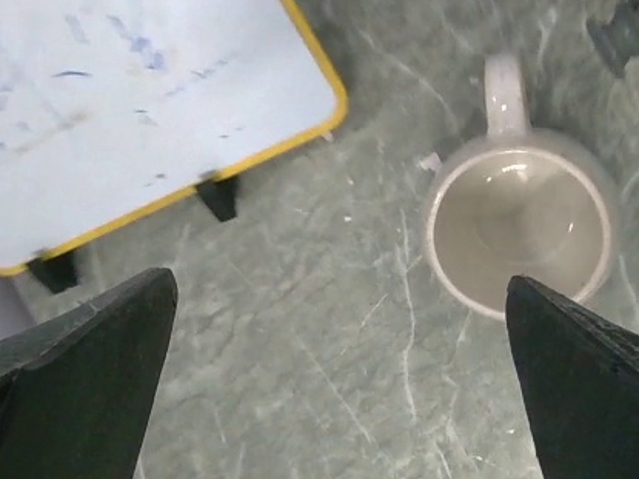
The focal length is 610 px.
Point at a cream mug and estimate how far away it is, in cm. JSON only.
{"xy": [519, 233], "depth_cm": 34.5}
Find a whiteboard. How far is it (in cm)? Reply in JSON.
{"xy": [68, 48], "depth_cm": 33.0}
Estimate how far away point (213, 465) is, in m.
0.427
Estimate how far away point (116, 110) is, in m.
0.351
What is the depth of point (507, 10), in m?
0.338
